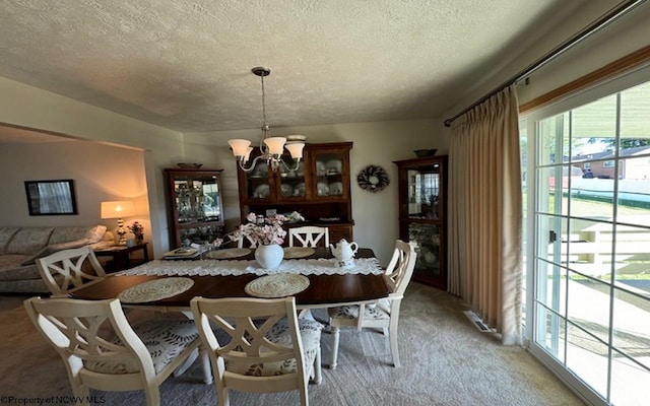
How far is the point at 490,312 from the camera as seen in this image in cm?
226

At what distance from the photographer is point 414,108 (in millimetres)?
3207

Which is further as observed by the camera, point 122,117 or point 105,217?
point 105,217

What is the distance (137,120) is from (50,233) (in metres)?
2.68

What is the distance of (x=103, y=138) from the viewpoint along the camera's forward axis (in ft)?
9.15

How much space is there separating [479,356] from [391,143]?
110 inches

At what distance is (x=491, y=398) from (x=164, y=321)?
2.22m

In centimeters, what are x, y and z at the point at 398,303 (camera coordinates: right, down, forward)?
(53, 73, 187)

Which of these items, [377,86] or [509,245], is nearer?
[509,245]

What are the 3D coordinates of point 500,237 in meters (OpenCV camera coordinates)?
(1.40, 0.27, 2.07)

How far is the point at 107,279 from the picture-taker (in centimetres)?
198

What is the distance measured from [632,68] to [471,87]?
57.6 inches

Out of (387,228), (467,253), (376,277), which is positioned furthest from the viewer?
(387,228)

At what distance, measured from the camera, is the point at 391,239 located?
13.0 feet

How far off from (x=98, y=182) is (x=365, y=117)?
452cm

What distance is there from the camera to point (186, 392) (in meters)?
1.73

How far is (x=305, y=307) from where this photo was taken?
4.96 ft

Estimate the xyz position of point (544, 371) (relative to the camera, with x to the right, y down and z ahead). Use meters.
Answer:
(1.53, 1.17, 1.80)

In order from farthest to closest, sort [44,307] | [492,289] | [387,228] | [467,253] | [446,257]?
[387,228]
[446,257]
[467,253]
[492,289]
[44,307]

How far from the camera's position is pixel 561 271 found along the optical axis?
5.78 ft

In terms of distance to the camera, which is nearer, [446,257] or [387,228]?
[446,257]

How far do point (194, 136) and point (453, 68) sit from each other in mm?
3677

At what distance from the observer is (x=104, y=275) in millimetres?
2260
